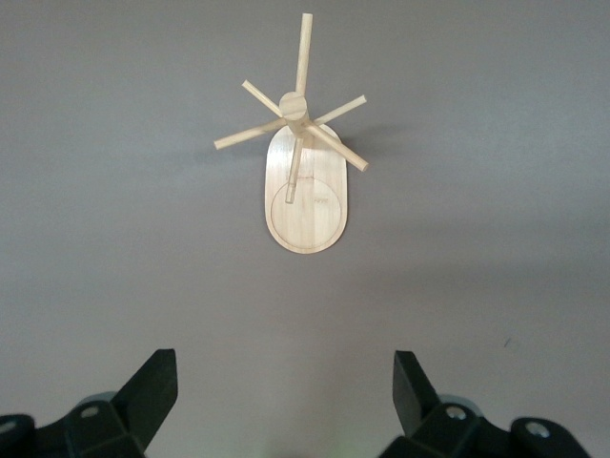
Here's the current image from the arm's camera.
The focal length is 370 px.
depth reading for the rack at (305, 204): 622 mm
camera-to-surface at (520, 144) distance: 604 mm
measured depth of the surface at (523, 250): 626 mm
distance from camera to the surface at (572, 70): 587 mm
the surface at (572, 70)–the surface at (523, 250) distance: 298 mm
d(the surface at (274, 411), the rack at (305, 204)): 386 mm
